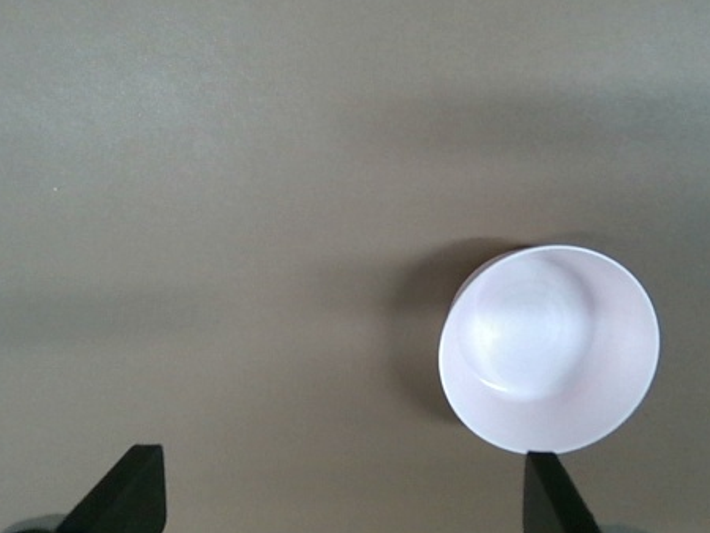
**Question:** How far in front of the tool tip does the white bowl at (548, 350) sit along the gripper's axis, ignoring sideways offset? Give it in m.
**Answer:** 0.210

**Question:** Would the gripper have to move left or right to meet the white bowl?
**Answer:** right

